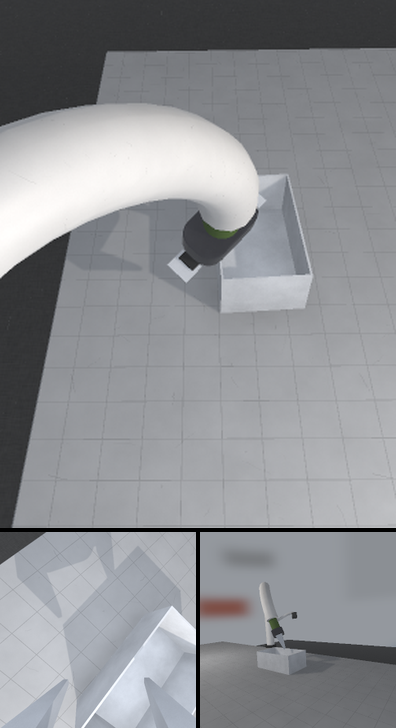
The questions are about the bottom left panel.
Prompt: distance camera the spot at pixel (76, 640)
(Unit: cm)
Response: roughly 21.9 cm

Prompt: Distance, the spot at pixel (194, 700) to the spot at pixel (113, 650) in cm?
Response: roughly 14.0 cm

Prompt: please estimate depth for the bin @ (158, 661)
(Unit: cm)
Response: roughly 23.4 cm

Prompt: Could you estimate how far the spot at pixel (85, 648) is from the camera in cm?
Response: roughly 22.1 cm

